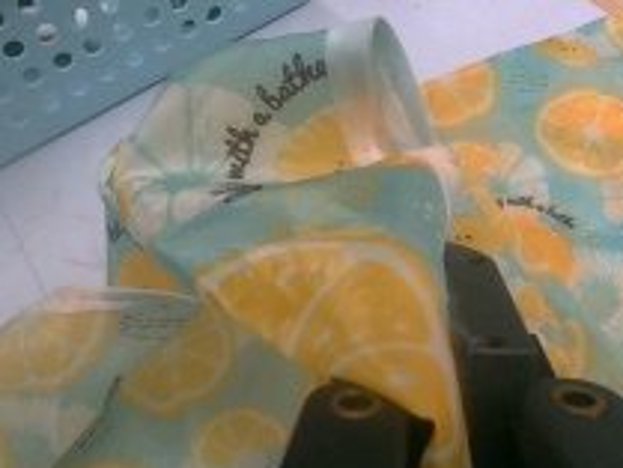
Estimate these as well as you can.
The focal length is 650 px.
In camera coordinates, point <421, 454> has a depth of 7cm.
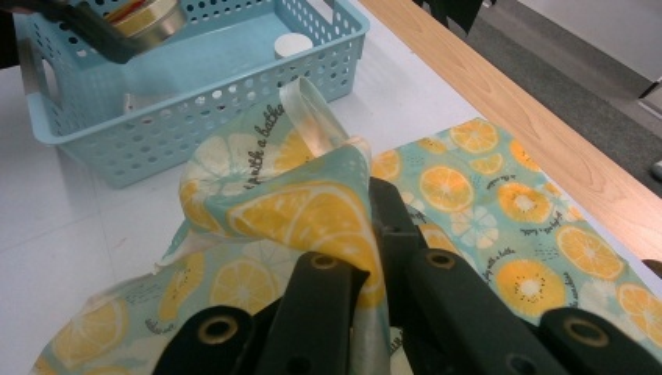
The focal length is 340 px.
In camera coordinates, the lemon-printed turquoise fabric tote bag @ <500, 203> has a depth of 31cm.
